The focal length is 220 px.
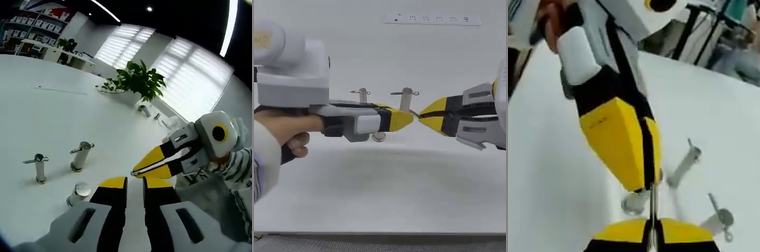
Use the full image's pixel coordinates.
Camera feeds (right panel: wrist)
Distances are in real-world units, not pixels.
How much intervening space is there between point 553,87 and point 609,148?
0.861ft

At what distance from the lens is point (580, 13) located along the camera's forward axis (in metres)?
0.12

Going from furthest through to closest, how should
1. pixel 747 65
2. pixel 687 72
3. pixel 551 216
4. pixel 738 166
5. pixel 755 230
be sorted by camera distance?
pixel 747 65 → pixel 687 72 → pixel 738 166 → pixel 755 230 → pixel 551 216

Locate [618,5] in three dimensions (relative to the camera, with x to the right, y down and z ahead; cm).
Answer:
(-1.3, -8.8, 14.4)

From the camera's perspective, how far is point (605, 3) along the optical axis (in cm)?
14.1

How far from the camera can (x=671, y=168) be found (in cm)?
28.3

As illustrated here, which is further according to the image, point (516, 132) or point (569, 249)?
point (516, 132)

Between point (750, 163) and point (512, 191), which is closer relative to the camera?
point (512, 191)

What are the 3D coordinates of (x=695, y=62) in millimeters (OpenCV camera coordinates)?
(587, -613, 2008)

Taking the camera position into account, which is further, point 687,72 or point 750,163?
point 687,72

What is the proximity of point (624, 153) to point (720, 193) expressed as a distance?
0.720 feet

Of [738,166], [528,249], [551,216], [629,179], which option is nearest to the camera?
[629,179]

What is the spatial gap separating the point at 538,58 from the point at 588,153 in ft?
0.80

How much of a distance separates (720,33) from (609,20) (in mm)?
2099

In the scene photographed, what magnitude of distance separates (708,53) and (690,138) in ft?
6.37

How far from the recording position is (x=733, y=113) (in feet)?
1.54

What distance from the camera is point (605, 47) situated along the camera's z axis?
4.96 inches

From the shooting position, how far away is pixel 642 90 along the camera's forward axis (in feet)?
0.55

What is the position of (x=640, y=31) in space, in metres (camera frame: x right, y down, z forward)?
(0.005, -0.080, 0.175)

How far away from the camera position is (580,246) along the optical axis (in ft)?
0.57

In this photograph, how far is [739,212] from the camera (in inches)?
10.09

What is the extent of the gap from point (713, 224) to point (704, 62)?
2.13 meters

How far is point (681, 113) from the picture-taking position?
0.40 m
